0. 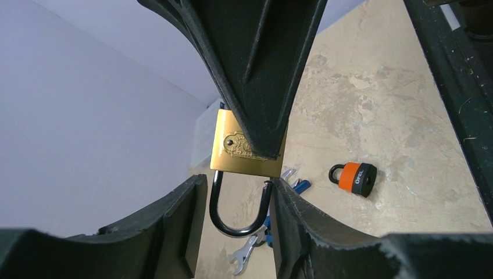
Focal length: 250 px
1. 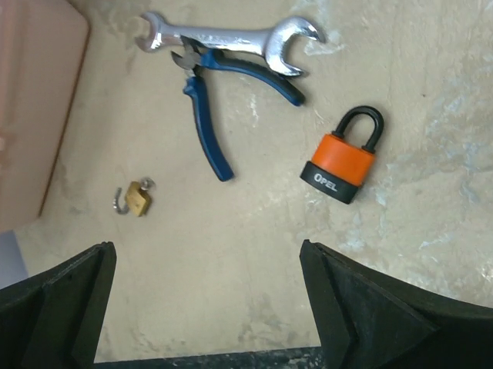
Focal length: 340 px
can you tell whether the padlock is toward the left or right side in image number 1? right
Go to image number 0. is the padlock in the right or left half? right
